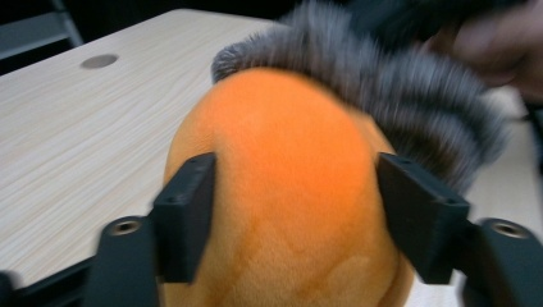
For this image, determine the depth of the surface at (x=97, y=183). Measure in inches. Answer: Roughly 8.9 in from the viewpoint.
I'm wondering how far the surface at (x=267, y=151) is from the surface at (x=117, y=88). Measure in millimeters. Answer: Around 323 mm, point to point.
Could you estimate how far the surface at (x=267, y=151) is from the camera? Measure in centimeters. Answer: It's about 8.9 cm away.
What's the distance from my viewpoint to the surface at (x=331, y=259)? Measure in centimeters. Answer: That's 8.2 cm.
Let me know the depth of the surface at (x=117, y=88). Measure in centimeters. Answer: 33.9 cm.
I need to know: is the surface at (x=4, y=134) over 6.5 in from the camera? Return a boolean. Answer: True
